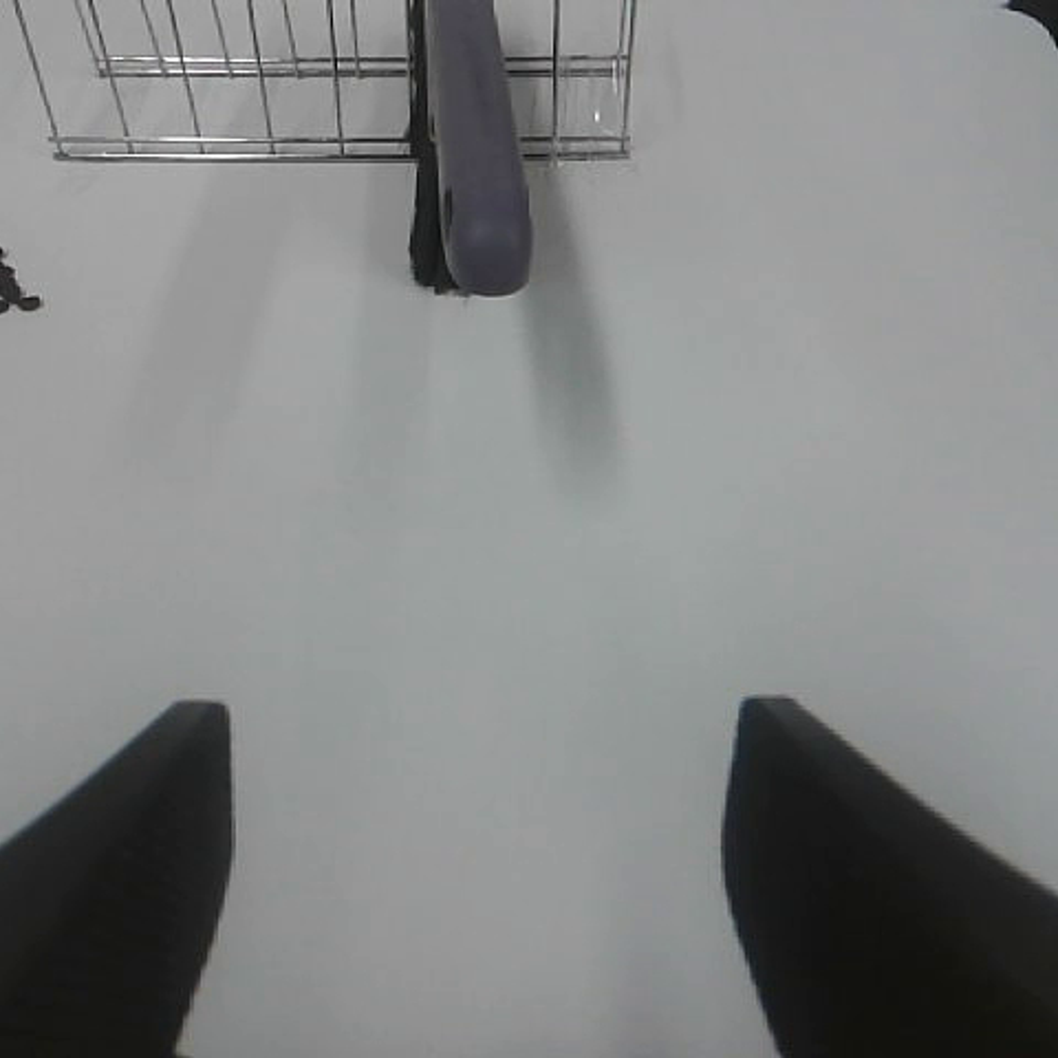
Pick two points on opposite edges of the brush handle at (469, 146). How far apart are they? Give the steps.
Physical span ≈ 2.7 cm
Opposite edges: (438, 150), (519, 142)
Apparent span = √((519 - 438)² + (150 - 142)²) = 81 px
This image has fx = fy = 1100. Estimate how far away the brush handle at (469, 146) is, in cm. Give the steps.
Depth = focal length · physical span / apparent span = 1100 · 2.7 / 81 = 36.7 cm
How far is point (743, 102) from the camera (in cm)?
61.1
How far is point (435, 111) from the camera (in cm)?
38.8
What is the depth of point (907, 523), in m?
0.428
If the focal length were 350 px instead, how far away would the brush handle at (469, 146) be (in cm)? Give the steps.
Depth = focal length · physical span / apparent span = 350 · 2.7 / 81 = 11.7 cm
